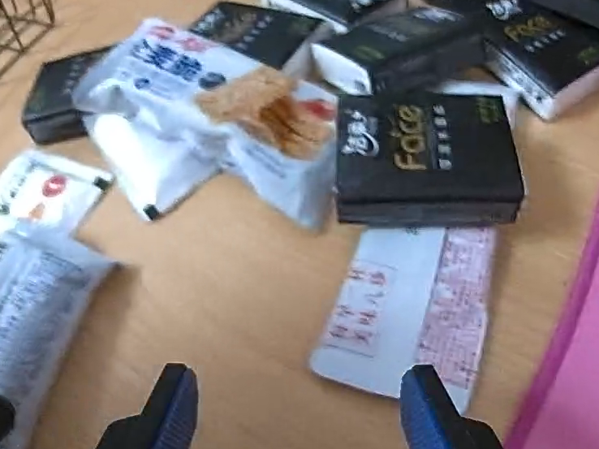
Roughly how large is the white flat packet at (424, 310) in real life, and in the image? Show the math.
True size ~ 5.1 cm
Edge pixels: (337, 295), (489, 322)
Apparent size = sqrt((489 - 337)**2 + (322 - 295)**2) = 154 px
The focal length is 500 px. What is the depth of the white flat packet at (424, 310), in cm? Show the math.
Distance = focal length * true size / apparent size = 500 * 5.1 / 154 = 16.6 cm
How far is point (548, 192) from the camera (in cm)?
18.2
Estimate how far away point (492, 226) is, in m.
0.165
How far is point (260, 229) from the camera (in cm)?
18.8
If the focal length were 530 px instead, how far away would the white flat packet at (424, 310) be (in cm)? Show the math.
Distance = focal length * true size / apparent size = 530 * 5.1 / 154 = 17.6 cm
